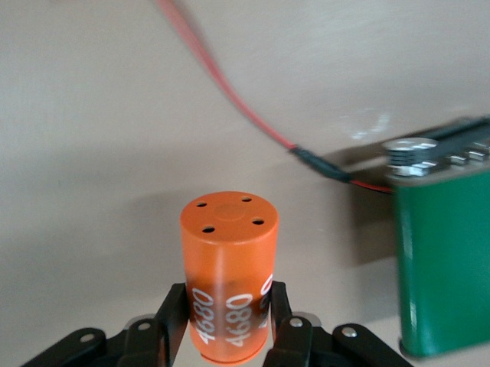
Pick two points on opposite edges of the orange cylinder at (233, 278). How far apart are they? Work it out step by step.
Real size ~ 4.0 cm
Endpoints: (186, 278), (272, 278)
Size in the image = 272 - 186 = 86 px
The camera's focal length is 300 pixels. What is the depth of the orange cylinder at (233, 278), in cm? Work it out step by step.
Distance from the camera = focal length * real size / size in the image = 300 * 4.0 / 86 = 14.0 cm
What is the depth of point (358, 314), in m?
0.304
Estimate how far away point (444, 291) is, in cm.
22.2
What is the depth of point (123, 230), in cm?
24.7
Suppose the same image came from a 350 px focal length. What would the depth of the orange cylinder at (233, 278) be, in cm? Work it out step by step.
Distance from the camera = focal length * real size / size in the image = 350 * 4.0 / 86 = 16.3 cm
